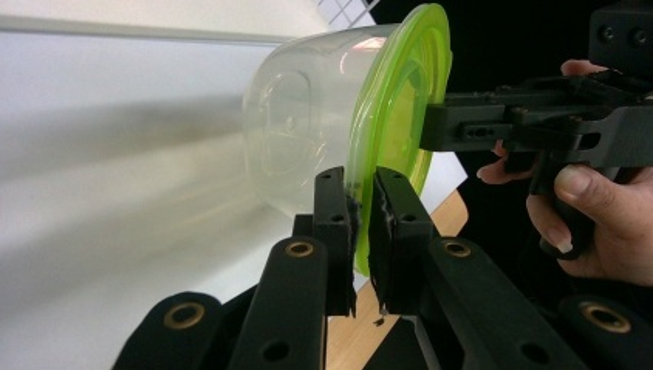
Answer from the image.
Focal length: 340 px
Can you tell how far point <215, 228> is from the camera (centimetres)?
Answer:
20.5
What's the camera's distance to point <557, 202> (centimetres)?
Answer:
21.0
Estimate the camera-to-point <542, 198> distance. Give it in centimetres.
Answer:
21.4
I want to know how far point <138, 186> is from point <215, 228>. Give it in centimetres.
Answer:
4.9
